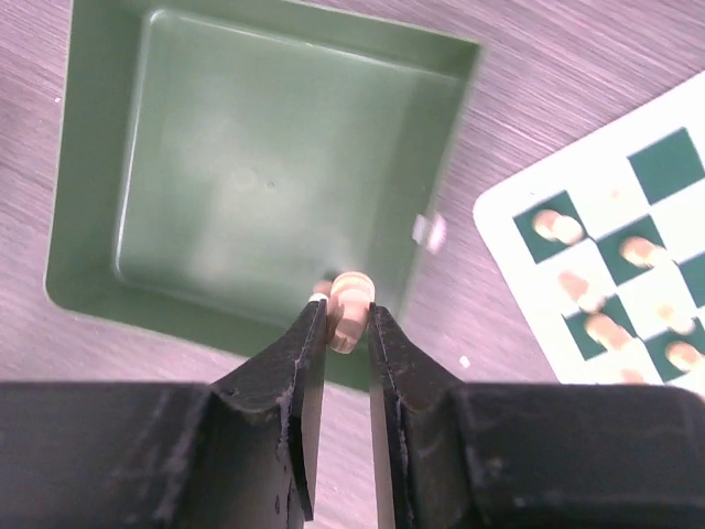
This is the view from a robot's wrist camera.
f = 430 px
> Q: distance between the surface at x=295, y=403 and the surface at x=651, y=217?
The straight-line distance between the surface at x=295, y=403 and the surface at x=651, y=217 is 27.1cm.
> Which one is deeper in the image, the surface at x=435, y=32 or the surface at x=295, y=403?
Between the surface at x=295, y=403 and the surface at x=435, y=32, the greater distance from the camera belongs to the surface at x=435, y=32.
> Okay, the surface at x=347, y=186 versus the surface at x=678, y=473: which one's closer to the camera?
Between the surface at x=347, y=186 and the surface at x=678, y=473, the one that comes first in depth is the surface at x=678, y=473.
